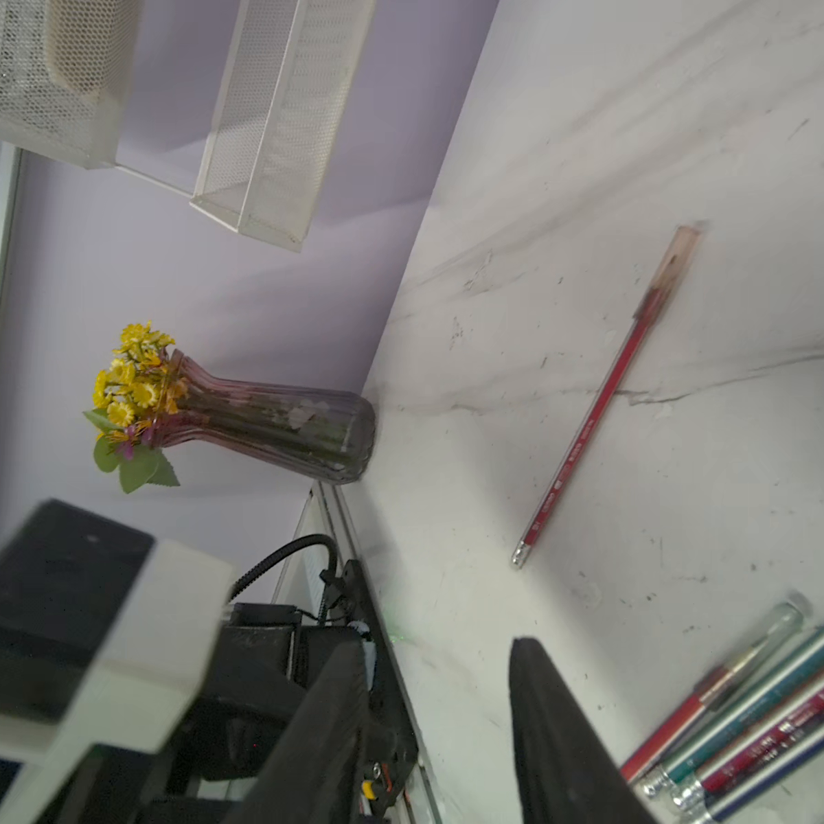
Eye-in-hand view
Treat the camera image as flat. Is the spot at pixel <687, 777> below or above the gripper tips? below
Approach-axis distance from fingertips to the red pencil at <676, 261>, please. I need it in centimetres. 17.6 cm
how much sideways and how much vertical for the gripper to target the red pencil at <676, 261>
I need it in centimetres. 12.1 cm to the right and 4.3 cm up
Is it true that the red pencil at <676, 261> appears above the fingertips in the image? yes
